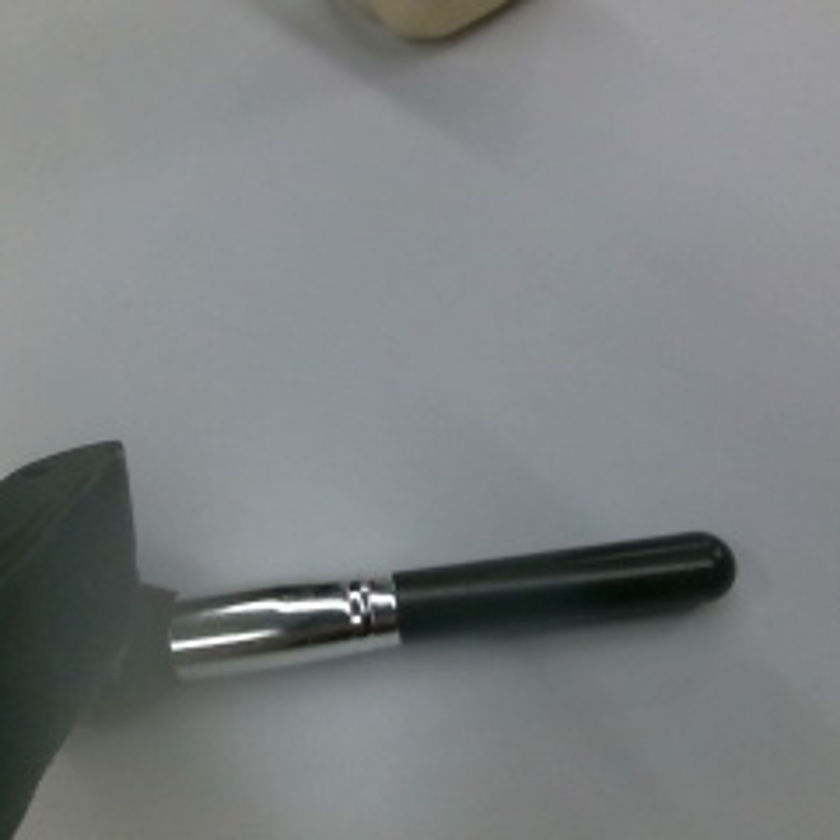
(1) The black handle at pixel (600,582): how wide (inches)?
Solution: About 0.6 in.
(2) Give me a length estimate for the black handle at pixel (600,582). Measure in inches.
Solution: I'd put the black handle at pixel (600,582) at 3.0 in.
